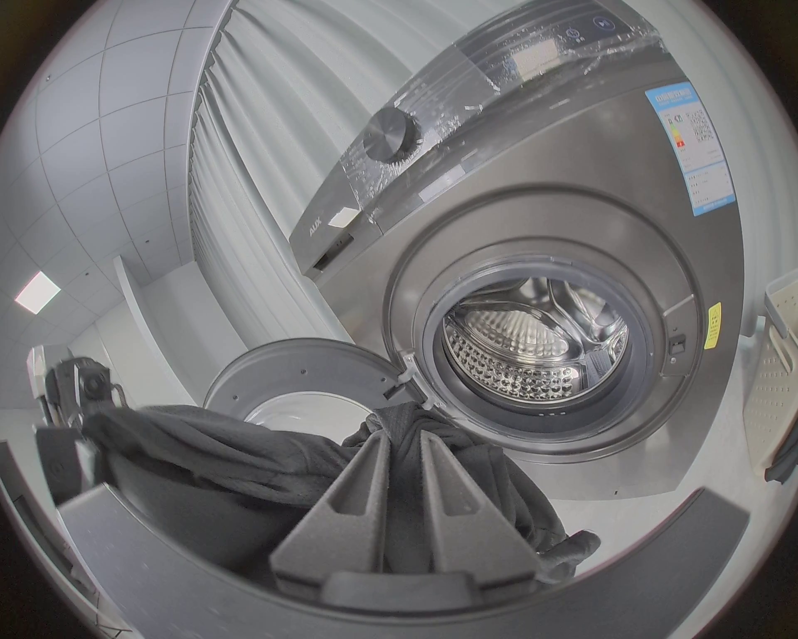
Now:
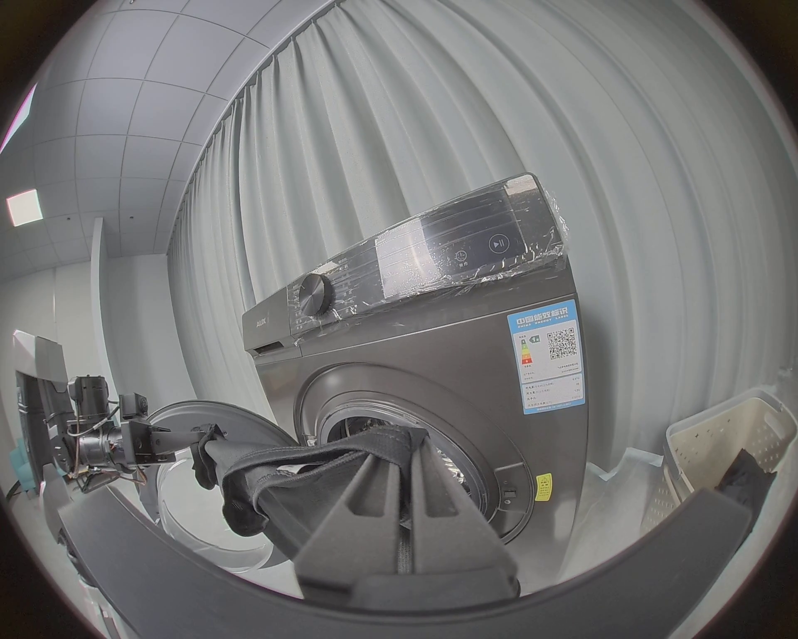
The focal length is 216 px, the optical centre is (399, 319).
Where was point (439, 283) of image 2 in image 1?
[564, 57]
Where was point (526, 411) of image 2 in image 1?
[695, 211]
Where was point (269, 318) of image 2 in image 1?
[325, 215]
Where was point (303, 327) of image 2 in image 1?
[379, 188]
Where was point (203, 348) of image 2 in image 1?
[259, 327]
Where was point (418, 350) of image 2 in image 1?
[560, 147]
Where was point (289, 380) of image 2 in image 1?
[370, 279]
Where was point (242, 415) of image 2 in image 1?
[319, 345]
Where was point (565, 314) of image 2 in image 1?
moved
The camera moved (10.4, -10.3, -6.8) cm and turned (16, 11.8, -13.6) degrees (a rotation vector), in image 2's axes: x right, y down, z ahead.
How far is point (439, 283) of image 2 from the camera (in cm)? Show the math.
In image 1: (564, 57)
Lens distortion: too large to triangulate
Depth by eye ≈ 21.1 cm
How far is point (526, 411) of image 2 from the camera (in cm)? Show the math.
In image 1: (695, 211)
Lens distortion: too large to triangulate
Depth by eye ≈ 20.2 cm
